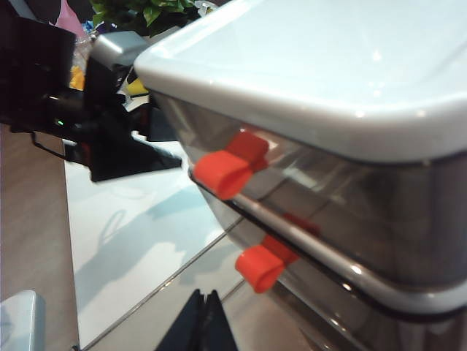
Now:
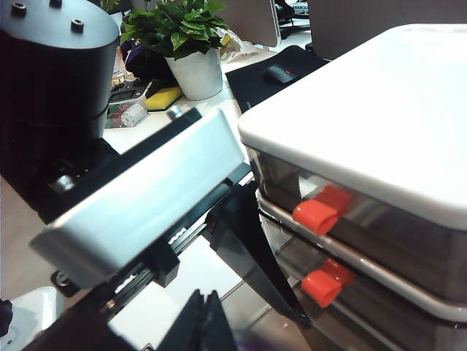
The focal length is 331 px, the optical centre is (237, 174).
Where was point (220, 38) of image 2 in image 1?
[197, 8]
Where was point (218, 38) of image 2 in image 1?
[195, 8]
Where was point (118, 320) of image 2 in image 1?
[96, 324]
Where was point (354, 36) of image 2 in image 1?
out of view
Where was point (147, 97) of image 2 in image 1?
[128, 83]
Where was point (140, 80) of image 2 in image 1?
hidden
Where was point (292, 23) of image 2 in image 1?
out of view
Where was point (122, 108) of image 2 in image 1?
hidden
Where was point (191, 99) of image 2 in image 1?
hidden
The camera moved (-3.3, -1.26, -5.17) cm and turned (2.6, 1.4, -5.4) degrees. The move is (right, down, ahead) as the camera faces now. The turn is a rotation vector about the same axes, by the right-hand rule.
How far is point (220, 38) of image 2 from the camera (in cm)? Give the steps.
Same point in image 1: (197, 8)
Lens distortion: small
Corrected for the turn = (197, 8) rotated by (-2.6, -1.4, 5.4) degrees = (205, 23)
Parallax in x = 205 - 220 = -15 px
Pixels from centre = 205 - 237 = -32 px
Depth = (focal length * move right - pixels from centre * move ahead) / parallax = (331 * (-3.3) - (-32) * (-5.17)) / (-15) = (-1092.3 - 165.44) / (-15) = -1257.74 / (-15) = 83.8 cm
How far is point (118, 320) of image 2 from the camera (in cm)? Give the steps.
Same point in image 1: (96, 324)
Lens distortion: small
Corrected for the turn = (96, 324) rotated by (-2.6, -1.4, 5.4) degrees = (68, 329)
Parallax in x = 68 - 118 = -50 px
Pixels from centre = 68 - 237 = -169 px
Depth = (focal length * move right - pixels from centre * move ahead) / parallax = (331 * (-3.3) - (-169) * (-5.17)) / (-50) = (-1092.3 - 873.73) / (-50) = -1966.03 / (-50) = 39.3 cm
